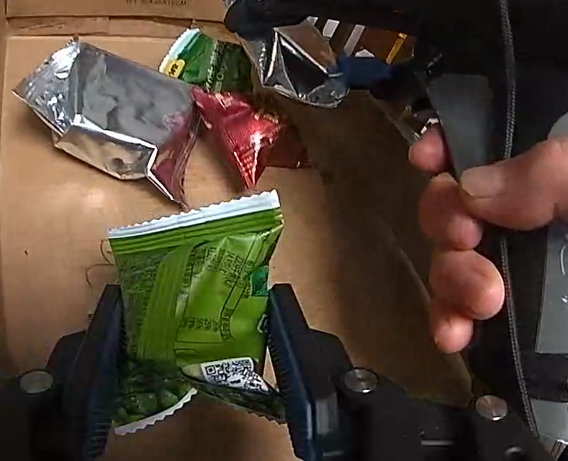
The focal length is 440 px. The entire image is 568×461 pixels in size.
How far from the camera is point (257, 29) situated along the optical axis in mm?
191

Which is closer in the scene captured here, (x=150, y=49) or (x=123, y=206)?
(x=123, y=206)

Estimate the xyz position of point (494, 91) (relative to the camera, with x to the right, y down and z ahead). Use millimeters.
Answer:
(68, -41, 124)

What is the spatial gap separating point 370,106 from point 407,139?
3.3 centimetres

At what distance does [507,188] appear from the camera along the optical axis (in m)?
0.103

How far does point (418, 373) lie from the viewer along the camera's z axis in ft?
0.621

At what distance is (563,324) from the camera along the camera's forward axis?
96 millimetres

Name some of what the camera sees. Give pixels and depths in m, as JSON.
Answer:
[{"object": "green packet", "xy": [201, 280], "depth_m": 0.107}, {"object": "silver packet", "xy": [107, 114], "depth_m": 0.171}, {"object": "red packet", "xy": [248, 136], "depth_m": 0.198}, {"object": "shallow cardboard box", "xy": [57, 244], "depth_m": 0.155}]

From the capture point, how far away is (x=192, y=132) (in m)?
0.198

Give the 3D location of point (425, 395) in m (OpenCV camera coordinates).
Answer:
(0.066, 0.074, 0.183)

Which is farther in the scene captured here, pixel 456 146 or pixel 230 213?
pixel 456 146

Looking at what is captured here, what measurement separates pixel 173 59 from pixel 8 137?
9.9 centimetres

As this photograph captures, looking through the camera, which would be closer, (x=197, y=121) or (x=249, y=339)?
(x=249, y=339)

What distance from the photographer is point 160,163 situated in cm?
17.4

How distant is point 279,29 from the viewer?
0.619 ft

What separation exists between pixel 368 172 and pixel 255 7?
0.115m

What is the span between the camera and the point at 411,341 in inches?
7.82

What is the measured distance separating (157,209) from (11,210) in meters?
0.062
